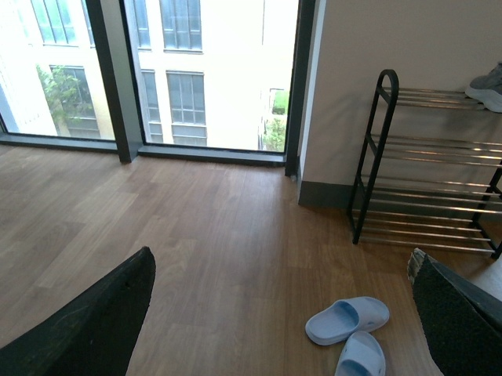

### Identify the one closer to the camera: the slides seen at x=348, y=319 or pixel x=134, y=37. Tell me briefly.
Closer: the slides seen at x=348, y=319

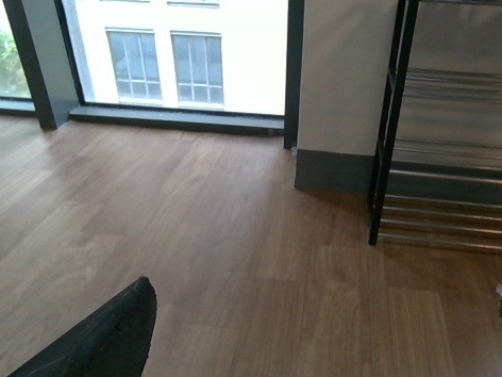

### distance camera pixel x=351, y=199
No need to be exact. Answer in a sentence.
The depth is 1.12 metres.

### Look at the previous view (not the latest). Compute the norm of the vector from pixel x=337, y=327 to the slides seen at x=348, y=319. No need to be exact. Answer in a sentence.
They're about 0.03 metres apart.

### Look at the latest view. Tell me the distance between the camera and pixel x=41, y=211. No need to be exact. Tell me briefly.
1.12 metres.

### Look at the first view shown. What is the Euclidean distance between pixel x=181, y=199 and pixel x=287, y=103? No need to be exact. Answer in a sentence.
The distance is about 0.70 metres.

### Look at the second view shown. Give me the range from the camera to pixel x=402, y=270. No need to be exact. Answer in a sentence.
The camera is 0.87 metres from pixel x=402, y=270.

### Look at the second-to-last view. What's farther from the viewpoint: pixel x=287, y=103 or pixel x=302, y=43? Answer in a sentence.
Pixel x=287, y=103 is the more distant one.

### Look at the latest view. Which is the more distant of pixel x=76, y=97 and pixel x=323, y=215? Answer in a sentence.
My answer is pixel x=76, y=97.

